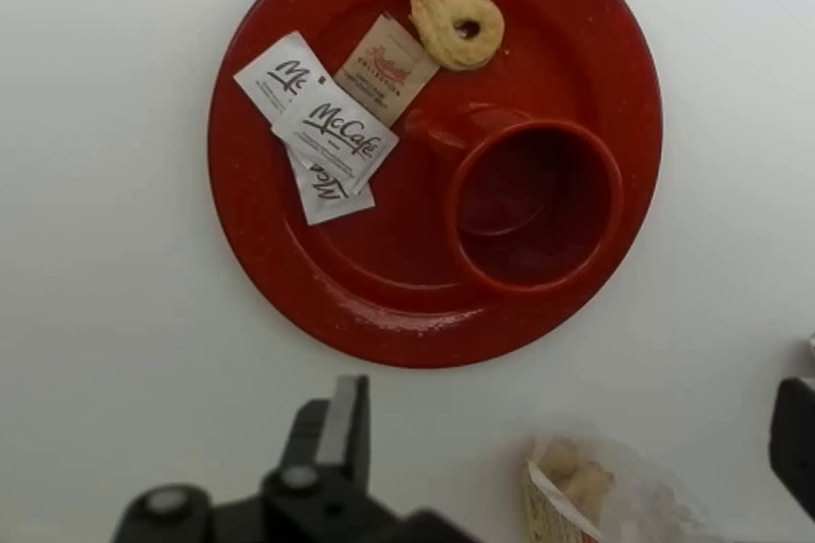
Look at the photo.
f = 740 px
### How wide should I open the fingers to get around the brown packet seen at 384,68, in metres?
0.042

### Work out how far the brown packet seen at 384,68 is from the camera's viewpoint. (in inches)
16.0

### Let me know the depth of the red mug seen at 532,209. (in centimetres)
45.2

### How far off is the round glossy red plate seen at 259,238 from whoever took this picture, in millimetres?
424

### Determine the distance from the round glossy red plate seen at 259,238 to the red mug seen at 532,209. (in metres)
0.165

